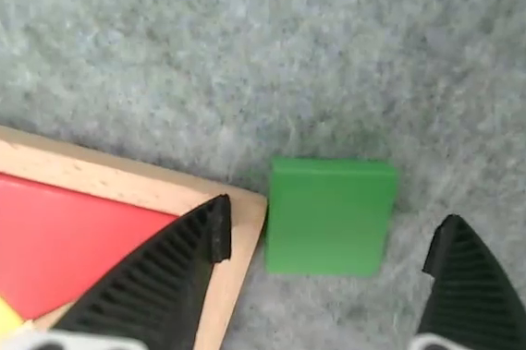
**Would pushing the green square near (330, 205) to the left, as seen from the camera, move it toward the red triangle near (41, 240)?
A: no
B: yes**
B: yes

**If a reach ended at the red triangle near (41, 240) instead of the green square near (330, 205), which way must the arm go to fix it, left or right?
A: right
B: left**
A: right

